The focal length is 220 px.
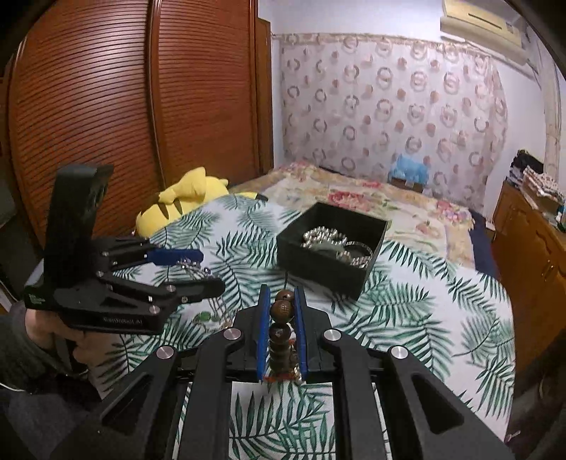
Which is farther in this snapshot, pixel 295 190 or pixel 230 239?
pixel 295 190

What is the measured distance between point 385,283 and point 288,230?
0.532 feet

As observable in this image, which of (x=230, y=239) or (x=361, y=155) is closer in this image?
(x=230, y=239)

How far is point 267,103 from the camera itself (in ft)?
6.669

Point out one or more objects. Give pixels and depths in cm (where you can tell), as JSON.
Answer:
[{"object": "brown wooden bead bracelet", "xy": [281, 311]}, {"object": "yellow plush toy", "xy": [180, 205], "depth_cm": 73.9}, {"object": "black box", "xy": [325, 272], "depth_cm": 27.3}, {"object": "slatted wooden wardrobe", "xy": [142, 106], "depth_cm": 69.5}]

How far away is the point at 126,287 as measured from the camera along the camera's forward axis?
123mm

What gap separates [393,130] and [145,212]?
200.6 centimetres

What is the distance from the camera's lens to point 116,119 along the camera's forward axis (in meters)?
0.621

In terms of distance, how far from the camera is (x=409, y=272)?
0.298 m

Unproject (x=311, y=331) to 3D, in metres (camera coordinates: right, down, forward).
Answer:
(0.012, 0.038, 0.084)

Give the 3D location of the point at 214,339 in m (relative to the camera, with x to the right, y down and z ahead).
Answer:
(-0.025, 0.038, 0.073)

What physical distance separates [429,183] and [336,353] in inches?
84.80

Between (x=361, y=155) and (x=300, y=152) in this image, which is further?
(x=300, y=152)

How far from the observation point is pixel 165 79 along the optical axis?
692 mm

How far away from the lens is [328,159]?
2141 mm

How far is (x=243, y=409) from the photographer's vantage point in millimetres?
162

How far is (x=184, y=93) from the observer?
32.00 inches

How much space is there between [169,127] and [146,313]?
102.5 cm
